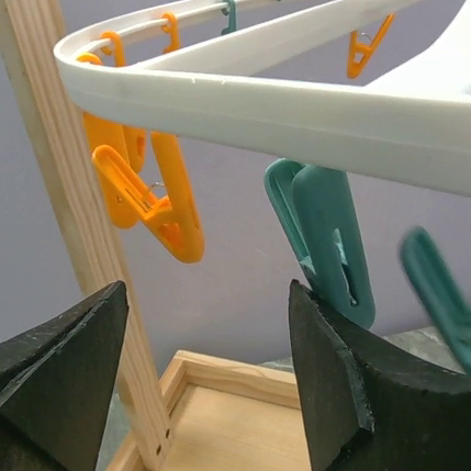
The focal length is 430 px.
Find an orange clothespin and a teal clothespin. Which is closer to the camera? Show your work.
Orange clothespin: at (361, 51), depth ≈ 36.9 cm
Teal clothespin: at (311, 198), depth ≈ 10.9 cm
Depths: 10.9 < 36.9
Answer: teal clothespin
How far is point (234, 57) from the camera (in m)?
0.157
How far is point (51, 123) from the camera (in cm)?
28.5
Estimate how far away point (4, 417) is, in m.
0.068
